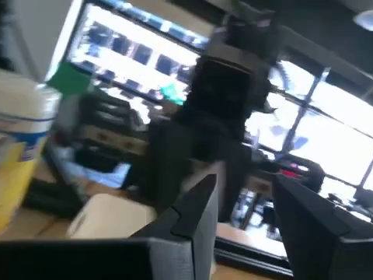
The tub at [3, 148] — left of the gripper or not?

Yes

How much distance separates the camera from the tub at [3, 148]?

Approximately 30.9cm

